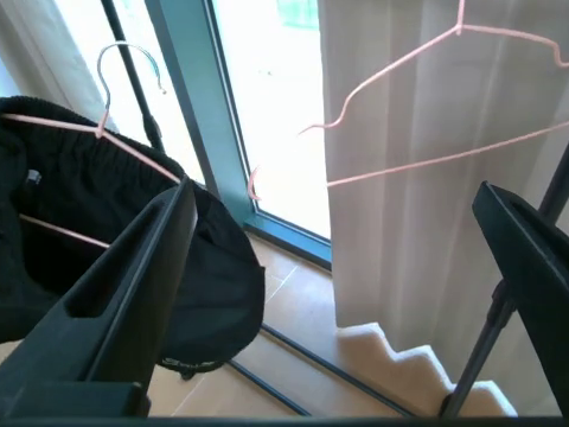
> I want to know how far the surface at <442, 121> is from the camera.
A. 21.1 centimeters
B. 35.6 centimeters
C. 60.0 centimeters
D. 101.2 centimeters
C
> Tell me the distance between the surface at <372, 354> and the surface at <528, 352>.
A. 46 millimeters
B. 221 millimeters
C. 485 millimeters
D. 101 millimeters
C
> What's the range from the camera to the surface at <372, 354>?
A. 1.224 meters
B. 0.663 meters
A
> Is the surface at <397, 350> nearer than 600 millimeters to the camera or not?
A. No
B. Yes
A
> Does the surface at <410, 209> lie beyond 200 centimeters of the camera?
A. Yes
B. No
B
